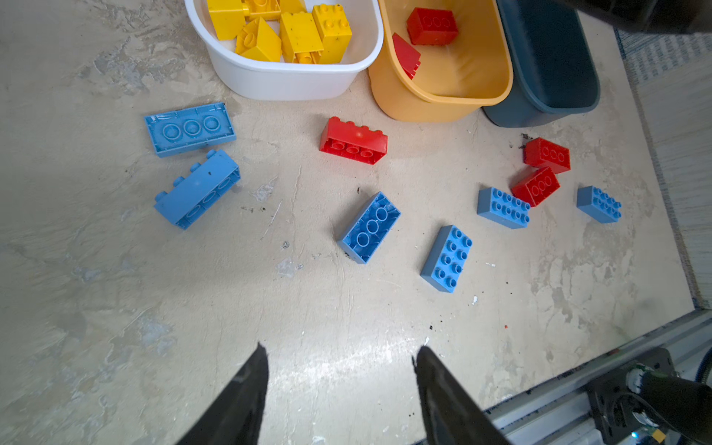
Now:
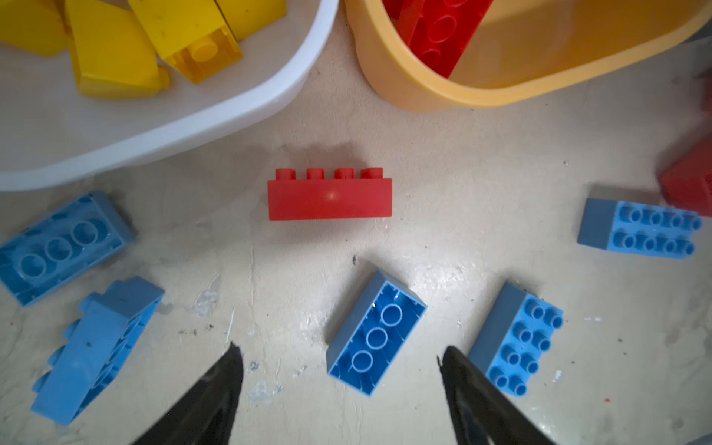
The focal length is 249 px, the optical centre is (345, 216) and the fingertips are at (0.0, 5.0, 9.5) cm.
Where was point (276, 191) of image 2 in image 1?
[331, 123]
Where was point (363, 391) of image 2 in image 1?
[362, 259]
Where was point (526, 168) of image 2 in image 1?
[448, 166]
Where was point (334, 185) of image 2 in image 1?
[360, 130]
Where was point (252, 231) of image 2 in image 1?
[302, 156]
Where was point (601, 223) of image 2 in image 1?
[485, 197]
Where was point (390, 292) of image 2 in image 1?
[382, 198]
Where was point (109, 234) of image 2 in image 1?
[223, 129]
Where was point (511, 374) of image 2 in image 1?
[447, 273]
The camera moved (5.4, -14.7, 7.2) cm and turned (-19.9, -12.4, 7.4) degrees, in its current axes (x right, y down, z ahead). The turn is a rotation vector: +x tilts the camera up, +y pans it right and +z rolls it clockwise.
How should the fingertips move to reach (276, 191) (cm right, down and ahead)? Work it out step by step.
In image 1: (331, 123)
Lens distortion: small
Without the rotation = (331, 123) rotated by (19.9, 12.4, -7.4) degrees = (367, 3)
Parallax in y = 3 - 191 = -188 px
Pixels from centre = 3 - 216 = -213 px
Depth = (focal length × move down - pixels from centre × move ahead) / parallax = (249 × (-14.7) - (-213) × 7.2) / (-188) = (-3660.3 - (-1533.6)) / (-188) = -2126.7 / (-188) = 11.3 cm
Right of the camera = (x - centre x) × depth / focal length = (276 - 345) × 11.3 / 249 = -3.1 cm
Down from the camera = (y - centre y) × depth / focal length = (191 - 216) × 11.3 / 249 = -1.1 cm
Offset = (right, down, depth) - fingertips = (-3.1, -1.1, 11.3) - (0.0, 5.0, 9.5) = (-3.1, -6.1, 1.8) cm
Between the fingers? no
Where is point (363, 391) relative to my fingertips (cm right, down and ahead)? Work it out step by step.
In image 1: (362, 259)
Lens distortion: small
Without the rotation = (362, 259) rotated by (19.9, 12.4, -7.4) degrees = (418, 165)
Parallax in y = 165 - 391 = -226 px
Pixels from centre = 165 - 216 = -51 px
Depth = (focal length × move down - pixels from centre × move ahead) / parallax = (249 × (-14.7) - (-51) × 7.2) / (-226) = (-3660.3 - (-367.2)) / (-226) = -3293.1 / (-226) = 14.6 cm
Right of the camera ≈ 1.1 cm
Down from the camera ≈ 9.6 cm
Offset = (right, down, depth) - fingertips = (1.1, 9.6, 14.6) - (0.0, 5.0, 9.5) = (1.1, 4.6, 5.1) cm
Between the fingers? no
